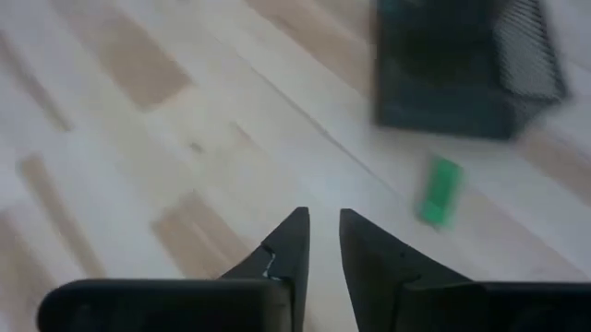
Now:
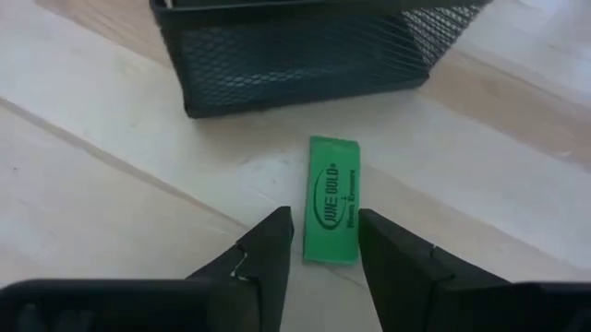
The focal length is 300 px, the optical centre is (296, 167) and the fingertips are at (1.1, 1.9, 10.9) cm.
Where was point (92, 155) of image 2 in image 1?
[321, 133]
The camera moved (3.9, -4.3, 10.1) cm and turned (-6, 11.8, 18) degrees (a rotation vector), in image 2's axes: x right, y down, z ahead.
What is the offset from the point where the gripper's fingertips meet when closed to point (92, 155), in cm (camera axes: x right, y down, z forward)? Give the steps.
In image 1: (321, 133)
Lens distortion: small
Corrected for the turn = (321, 133) rotated by (6, -11.8, -18) degrees = (243, 104)
Shift in x = 243 - 92 = 151 px
Pixels from centre = 243 - 296 = -53 px
Depth = (focal length × move right - pixels from centre × move ahead) / shift = (300 × 3.9 - (-53) × 10.1) / 151 = (1170 - (-535.3)) / 151 = 1705.3 / 151 = 11.3 cm
Right of the camera = (x - centre x) × depth / focal length = (92 - 296) × 11.3 / 300 = -7.7 cm
Down from the camera = (y - centre y) × depth / focal length = (155 - 167) × 11.3 / 300 = -0.5 cm
Offset = (right, down, depth) - fingertips = (-7.7, -0.5, 11.3) - (1.1, 1.9, 10.9) = (-8.8, -2.4, 0.4) cm
Between the fingers? no
